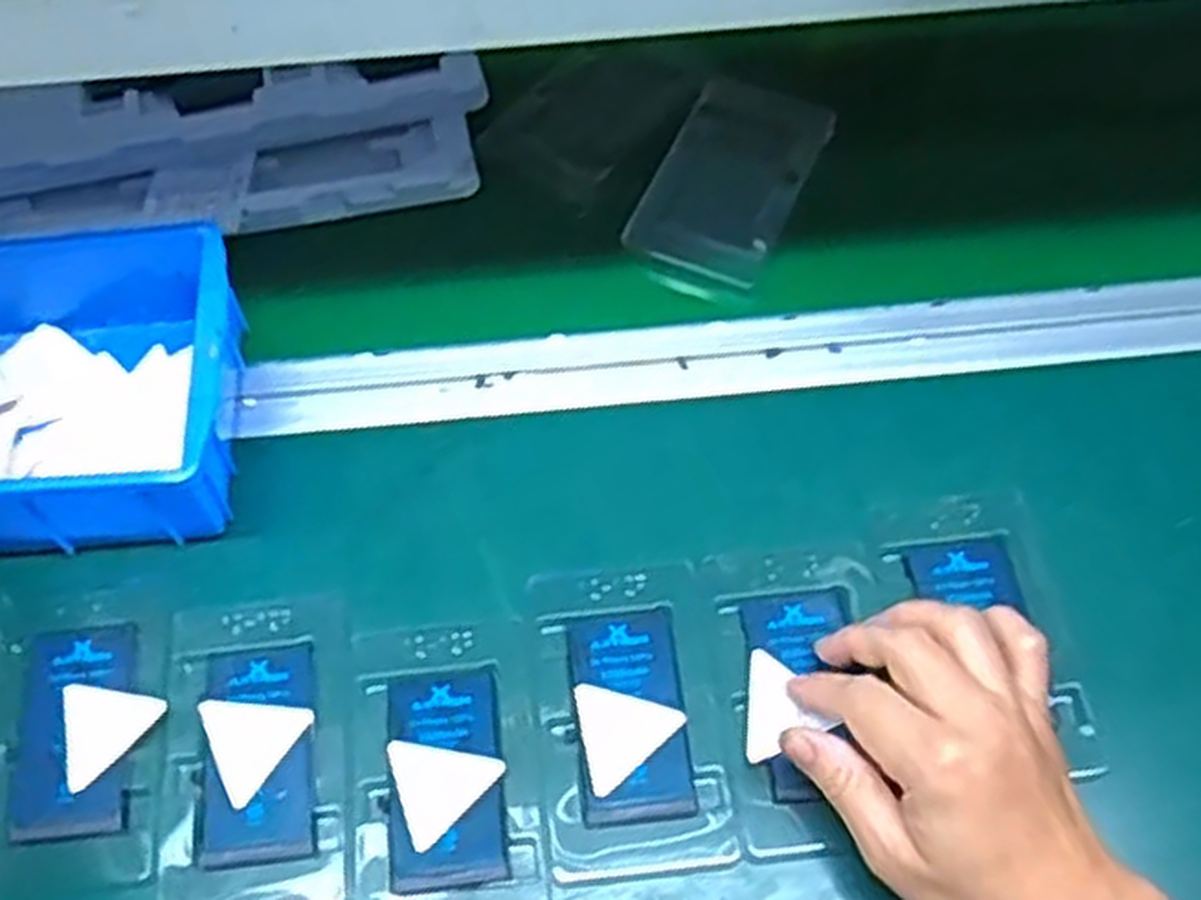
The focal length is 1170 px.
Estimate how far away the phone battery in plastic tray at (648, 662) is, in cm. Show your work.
Edge pixels: (615, 572), (648, 877)
Physical size ≈ 12.6 cm
Size in pixels = sqrt((648 - 615)^2 + (877 - 572)^2) = 307 px
Depth = focal length * physical size / size in pixels = 1170 * 12.6 / 307 = 48.0 cm
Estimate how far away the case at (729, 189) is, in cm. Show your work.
Edge pixels: (776, 91), (673, 290)
Physical size ≈ 11.6 cm
Size in pixels = sqrt((776 - 673)^2 + (290 - 91)^2) = 224 px
Depth = focal length * physical size / size in pixels = 1170 * 11.6 / 224 = 60.6 cm
